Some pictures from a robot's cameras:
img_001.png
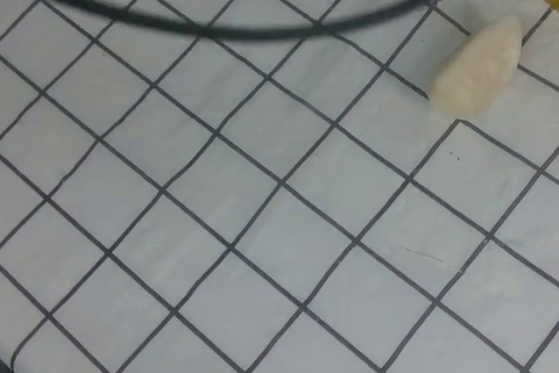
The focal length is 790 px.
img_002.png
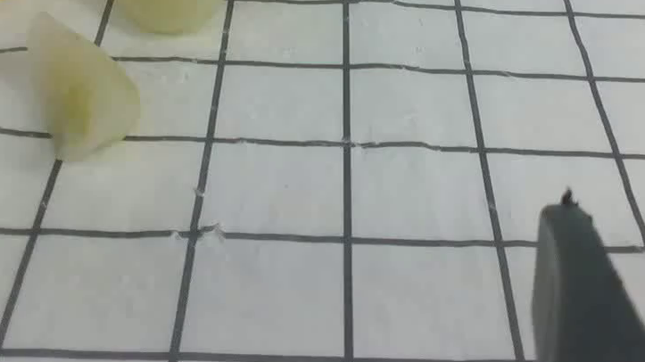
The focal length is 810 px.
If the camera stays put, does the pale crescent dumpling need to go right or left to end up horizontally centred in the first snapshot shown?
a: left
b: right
a
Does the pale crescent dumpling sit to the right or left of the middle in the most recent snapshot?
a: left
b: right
a
